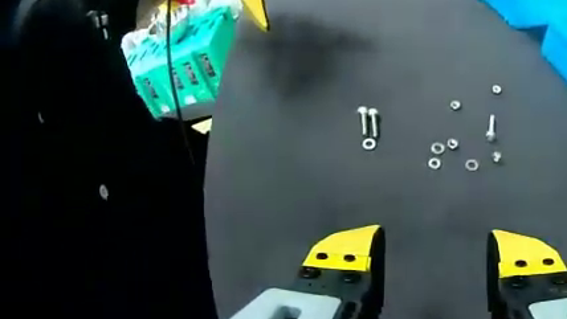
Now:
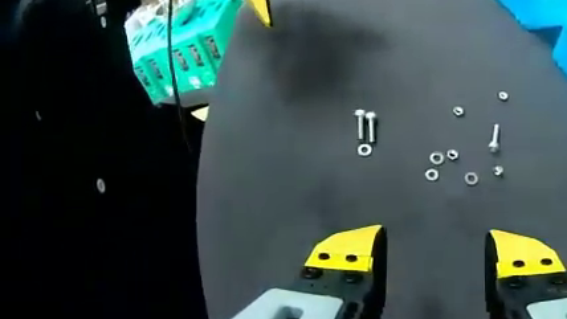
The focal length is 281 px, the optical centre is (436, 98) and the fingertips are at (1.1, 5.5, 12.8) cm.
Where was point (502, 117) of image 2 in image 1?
[497, 108]
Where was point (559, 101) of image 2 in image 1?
[550, 93]
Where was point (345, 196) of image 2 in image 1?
[351, 189]
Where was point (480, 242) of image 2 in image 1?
[482, 237]
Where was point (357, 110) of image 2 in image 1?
[359, 107]
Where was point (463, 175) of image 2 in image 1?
[463, 162]
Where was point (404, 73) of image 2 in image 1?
[400, 74]
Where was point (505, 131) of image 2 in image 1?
[500, 121]
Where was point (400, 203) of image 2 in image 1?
[404, 192]
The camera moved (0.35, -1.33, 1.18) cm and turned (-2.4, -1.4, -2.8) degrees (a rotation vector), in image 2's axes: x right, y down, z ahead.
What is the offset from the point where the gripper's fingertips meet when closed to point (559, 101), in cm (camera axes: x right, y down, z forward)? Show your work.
In image 1: (550, 93)
Lens distortion: small
Without the rotation = (550, 93) rotated by (2.4, 1.4, 2.8) degrees = (559, 87)
Parallax in y = 87 − 101 = -14 px
Pixels from centre = 87 − 98 = -11 px
Depth = (focal length × move down − pixels from centre × move ahead) ÷ parallax = (281 × (-1.33) − (-11) × 1.18) ÷ (-14) = (-373.73 − (-12.98)) ÷ (-14) = -360.75 ÷ (-14) = 25.8 cm
Right of the camera ≈ 12.1 cm
Down from the camera ≈ 0.3 cm
From the fingertips = (right, down, depth) − fingertips = (12.1, 0.3, 25.8) − (1.1, 5.5, 12.8) = (11.0, -5.2, 13.0) cm
Is that point where the fingertips would close? no
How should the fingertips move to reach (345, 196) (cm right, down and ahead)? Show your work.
In image 1: (351, 189)
Lens distortion: too large to triangulate
Depth ≈ 17.0 cm
Right of the camera ≈ -6.1 cm
Down from the camera ≈ 6.5 cm
From the fingertips = (right, down, depth) − fingertips = (-6.1, 6.5, 17.0) − (1.1, 5.5, 12.8) = (-7.2, 1.0, 4.2) cm
Is that point where the fingertips would close? no
